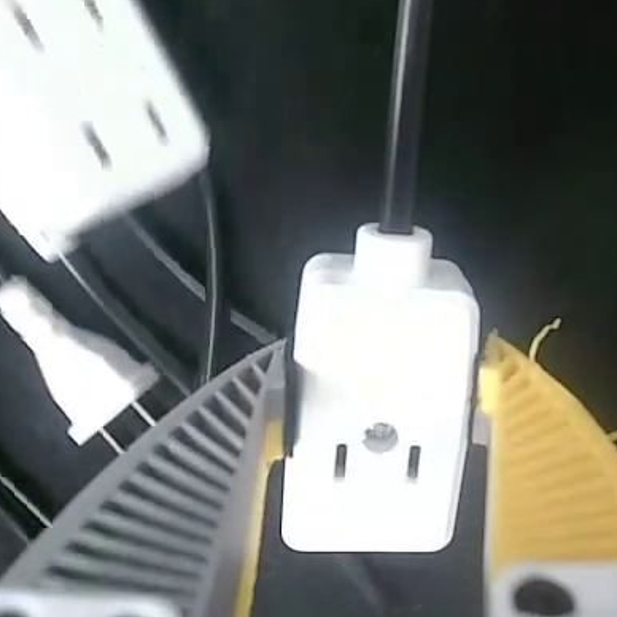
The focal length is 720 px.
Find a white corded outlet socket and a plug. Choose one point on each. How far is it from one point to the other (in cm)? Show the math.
White corded outlet socket: pixel (64, 118), depth ~ 12.4 cm
Plug: pixel (385, 344), depth ~ 11.9 cm
Difference in the image plane ~ 6.7 cm
Depth difference = 12.4 - 11.9 = 0.5 cm
Distance = sqrt(difference in the image plane**2 + depth difference**2) = sqrt(6.7**2 + 0.5**2) = 6.7 cm
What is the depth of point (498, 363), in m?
0.12
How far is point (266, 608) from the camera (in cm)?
20.8
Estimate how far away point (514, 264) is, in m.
0.17
